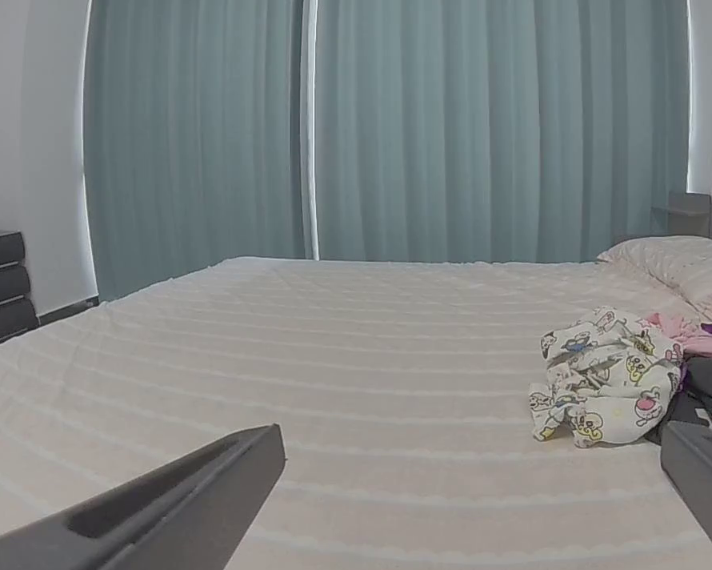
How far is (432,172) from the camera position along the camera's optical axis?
181.1cm

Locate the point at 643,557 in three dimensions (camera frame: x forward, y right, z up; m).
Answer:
(0.293, 0.246, -0.269)

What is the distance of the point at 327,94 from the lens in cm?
186.0

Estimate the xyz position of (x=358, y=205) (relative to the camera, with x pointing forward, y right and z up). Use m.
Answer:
(1.958, 0.003, 0.372)

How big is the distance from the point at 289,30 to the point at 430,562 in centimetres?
213.2

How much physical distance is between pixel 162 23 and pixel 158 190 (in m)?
0.929

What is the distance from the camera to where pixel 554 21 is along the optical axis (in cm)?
145.6

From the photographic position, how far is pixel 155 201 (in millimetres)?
2317

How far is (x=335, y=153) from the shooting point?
6.310 feet

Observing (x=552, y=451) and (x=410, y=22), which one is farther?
(x=410, y=22)

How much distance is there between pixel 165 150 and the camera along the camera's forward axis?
87.26 inches

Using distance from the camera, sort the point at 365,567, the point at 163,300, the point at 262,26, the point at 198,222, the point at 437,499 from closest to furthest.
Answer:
the point at 365,567, the point at 437,499, the point at 163,300, the point at 262,26, the point at 198,222

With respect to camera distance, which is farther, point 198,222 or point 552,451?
point 198,222

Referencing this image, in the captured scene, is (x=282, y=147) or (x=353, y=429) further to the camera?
(x=282, y=147)

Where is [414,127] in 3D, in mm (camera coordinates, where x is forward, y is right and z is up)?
(1781, 246, 707)

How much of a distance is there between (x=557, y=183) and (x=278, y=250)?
138.7 cm

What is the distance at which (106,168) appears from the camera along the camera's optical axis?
237.8cm

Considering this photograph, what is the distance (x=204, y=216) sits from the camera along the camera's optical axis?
2237mm

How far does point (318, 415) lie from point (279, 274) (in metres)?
0.950

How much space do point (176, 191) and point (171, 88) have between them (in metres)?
0.559

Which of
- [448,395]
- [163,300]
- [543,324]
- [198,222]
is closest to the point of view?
[448,395]

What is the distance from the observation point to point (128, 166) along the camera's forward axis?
2321 mm

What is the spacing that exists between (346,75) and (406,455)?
1754 mm
